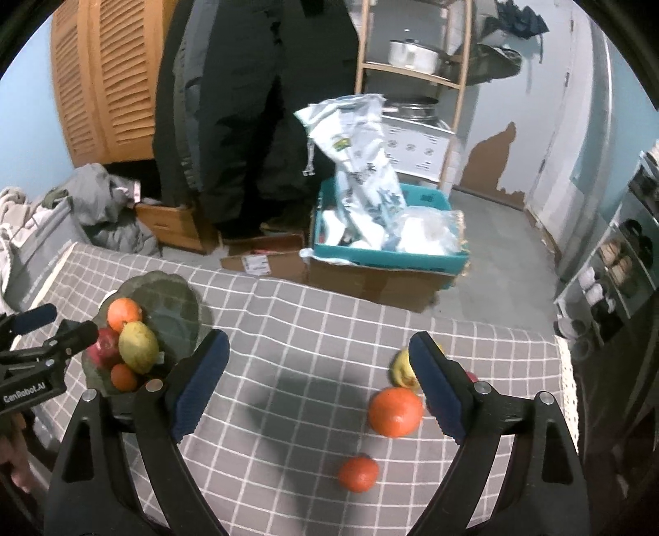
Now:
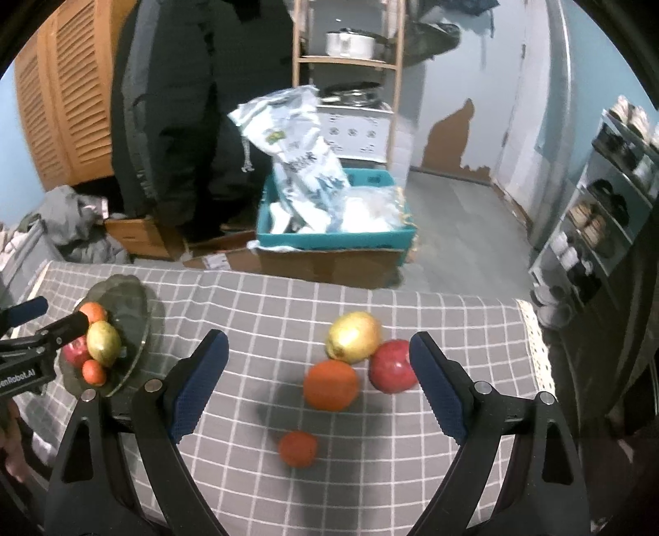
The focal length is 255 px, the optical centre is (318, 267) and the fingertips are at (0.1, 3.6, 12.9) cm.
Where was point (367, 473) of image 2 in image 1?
[385, 494]
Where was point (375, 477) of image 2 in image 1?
[393, 499]
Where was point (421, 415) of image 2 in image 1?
[443, 442]
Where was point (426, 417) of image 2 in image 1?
[449, 444]
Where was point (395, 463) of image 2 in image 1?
[415, 488]
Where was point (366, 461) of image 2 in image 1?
[386, 484]
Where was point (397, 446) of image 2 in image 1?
[418, 472]
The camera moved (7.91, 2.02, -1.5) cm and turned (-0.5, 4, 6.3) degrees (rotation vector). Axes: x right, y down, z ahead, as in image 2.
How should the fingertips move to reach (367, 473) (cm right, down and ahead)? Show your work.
In image 1: (385, 494)
Lens distortion: too large to triangulate
Depth ~ 22.8 cm
Right of the camera ~ 5.9 cm
Down from the camera ~ 25.0 cm
Offset = (right, down, depth) - fingertips = (5.9, 25.0, 22.8) - (0.1, 3.6, 12.9) = (5.8, 21.4, 9.9) cm
Between the fingers? no
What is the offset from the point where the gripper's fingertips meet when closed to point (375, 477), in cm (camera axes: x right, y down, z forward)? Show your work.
In image 1: (393, 499)
Lens distortion: too large to triangulate
Depth ~ 22.3 cm
Right of the camera ~ 6.9 cm
Down from the camera ~ 25.3 cm
Offset = (right, down, depth) - fingertips = (6.9, 25.3, 22.3) - (0.1, 3.6, 12.9) = (6.8, 21.7, 9.4) cm
Between the fingers? no
